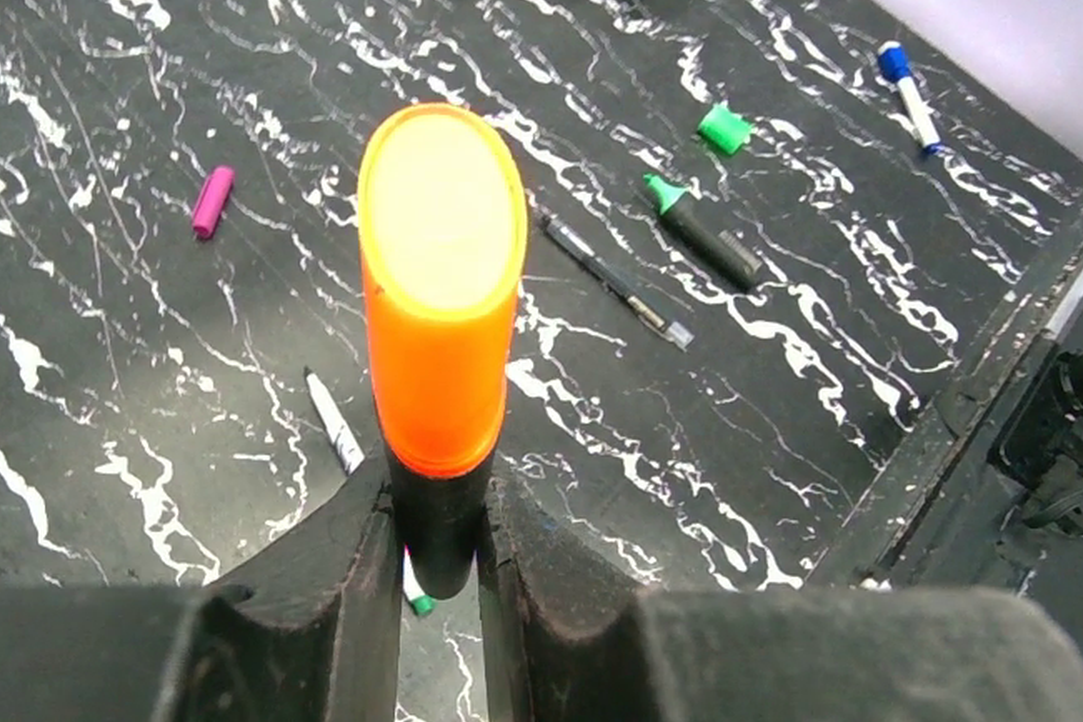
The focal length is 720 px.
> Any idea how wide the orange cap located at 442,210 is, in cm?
1.4 cm.
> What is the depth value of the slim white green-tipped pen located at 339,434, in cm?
35.5 cm.
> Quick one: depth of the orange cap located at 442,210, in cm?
6.6 cm.
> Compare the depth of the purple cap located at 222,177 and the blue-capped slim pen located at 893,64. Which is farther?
The blue-capped slim pen.
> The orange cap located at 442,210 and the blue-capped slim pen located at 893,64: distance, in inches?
26.6 in.
